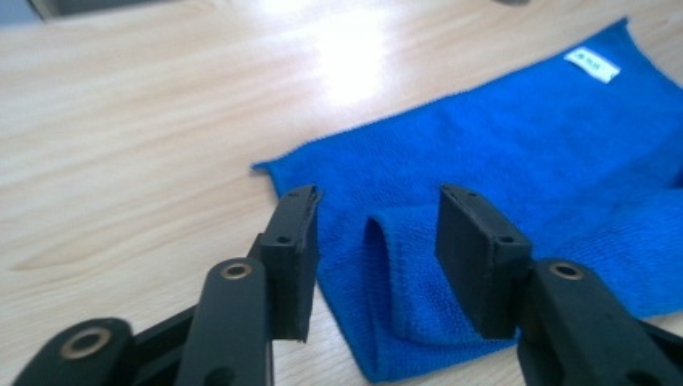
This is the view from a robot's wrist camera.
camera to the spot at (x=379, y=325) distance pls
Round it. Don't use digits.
Fourteen centimetres
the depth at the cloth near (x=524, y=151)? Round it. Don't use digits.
Twenty centimetres
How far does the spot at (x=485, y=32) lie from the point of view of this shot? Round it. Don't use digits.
Twenty-eight centimetres
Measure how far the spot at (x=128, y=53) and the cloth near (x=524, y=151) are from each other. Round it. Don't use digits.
Twenty-five centimetres
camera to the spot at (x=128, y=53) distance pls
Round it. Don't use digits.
Twenty-two centimetres
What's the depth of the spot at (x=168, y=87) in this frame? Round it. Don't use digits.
Twenty-one centimetres
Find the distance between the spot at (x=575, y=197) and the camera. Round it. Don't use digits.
Nineteen centimetres
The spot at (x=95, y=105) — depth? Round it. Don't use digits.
Twenty centimetres
